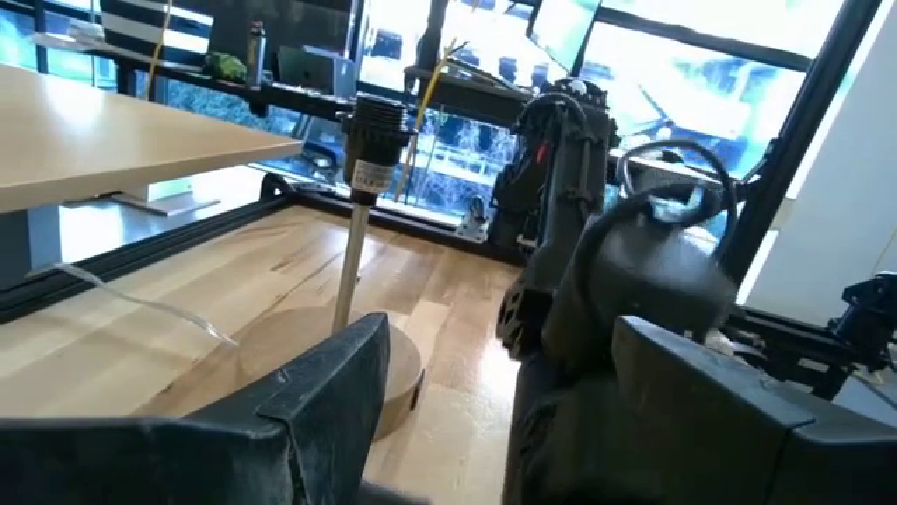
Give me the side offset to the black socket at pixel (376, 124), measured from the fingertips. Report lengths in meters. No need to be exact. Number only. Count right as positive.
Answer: -0.06
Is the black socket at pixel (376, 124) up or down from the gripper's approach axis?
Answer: up
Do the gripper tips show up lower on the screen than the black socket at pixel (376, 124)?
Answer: yes
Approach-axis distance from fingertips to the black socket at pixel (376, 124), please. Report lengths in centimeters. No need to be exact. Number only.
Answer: 21
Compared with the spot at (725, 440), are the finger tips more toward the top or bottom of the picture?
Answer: top
